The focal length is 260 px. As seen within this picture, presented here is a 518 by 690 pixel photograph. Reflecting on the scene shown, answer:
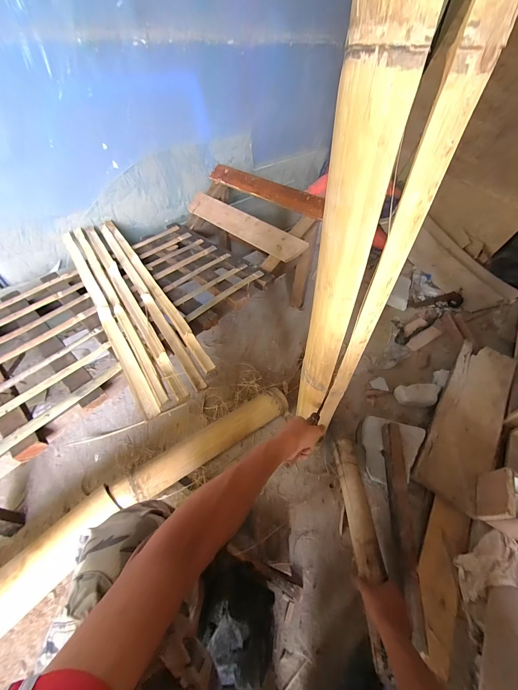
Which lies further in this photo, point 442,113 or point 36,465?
point 36,465

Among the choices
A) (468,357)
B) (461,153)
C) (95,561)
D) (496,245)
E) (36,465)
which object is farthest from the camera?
(461,153)

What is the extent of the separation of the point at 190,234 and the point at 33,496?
111.1cm

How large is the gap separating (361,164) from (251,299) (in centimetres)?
112.8

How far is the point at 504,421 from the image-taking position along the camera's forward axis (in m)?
0.903

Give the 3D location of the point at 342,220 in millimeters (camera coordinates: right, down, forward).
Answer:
(102, -153, 322)

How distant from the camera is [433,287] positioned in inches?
56.57

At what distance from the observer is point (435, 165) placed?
0.243 m

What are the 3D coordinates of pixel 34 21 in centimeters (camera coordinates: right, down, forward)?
(-73.8, -106.5, 86.9)

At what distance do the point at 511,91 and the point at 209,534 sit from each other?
8.062ft

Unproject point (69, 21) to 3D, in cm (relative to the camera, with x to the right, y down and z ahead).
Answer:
(-65.5, -111.6, 91.1)

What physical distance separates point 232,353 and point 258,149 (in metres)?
1.289

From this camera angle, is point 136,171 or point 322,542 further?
point 136,171

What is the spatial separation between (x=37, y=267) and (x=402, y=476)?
1639 millimetres

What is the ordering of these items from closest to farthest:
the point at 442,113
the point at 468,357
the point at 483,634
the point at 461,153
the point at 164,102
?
the point at 442,113
the point at 483,634
the point at 468,357
the point at 164,102
the point at 461,153

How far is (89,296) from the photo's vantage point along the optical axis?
3.014 feet

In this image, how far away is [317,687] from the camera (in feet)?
1.875

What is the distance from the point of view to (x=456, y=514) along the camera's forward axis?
0.743 m

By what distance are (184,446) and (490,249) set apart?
1922 millimetres

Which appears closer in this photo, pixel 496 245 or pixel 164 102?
pixel 164 102

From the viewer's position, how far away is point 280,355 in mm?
1159

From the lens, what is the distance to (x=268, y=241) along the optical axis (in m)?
1.036

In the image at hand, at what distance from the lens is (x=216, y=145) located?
143.5 cm
